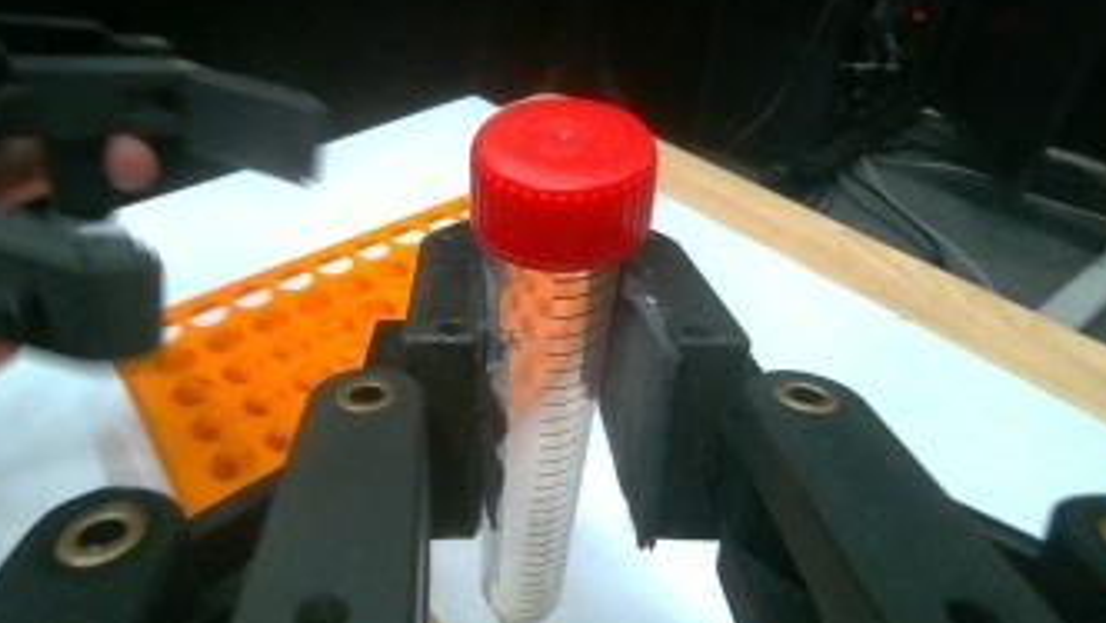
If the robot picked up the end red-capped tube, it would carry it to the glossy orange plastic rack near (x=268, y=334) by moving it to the left in the frame.
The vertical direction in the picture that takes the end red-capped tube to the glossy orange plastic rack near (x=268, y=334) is down.
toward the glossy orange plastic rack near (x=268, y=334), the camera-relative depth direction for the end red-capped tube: farther
